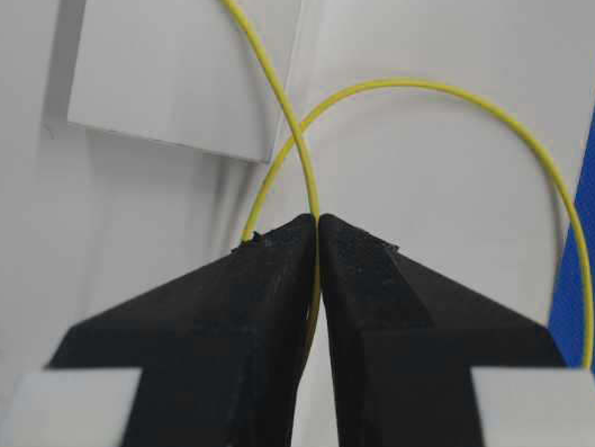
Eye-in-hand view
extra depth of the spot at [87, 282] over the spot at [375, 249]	7.5 centimetres
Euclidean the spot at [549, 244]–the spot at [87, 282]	13.4 centimetres
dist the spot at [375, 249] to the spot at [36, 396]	6.8 centimetres
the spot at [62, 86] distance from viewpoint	19.8 centimetres
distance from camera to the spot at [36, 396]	6.8 centimetres
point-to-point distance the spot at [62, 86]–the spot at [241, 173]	5.5 centimetres
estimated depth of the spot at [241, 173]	19.8 centimetres
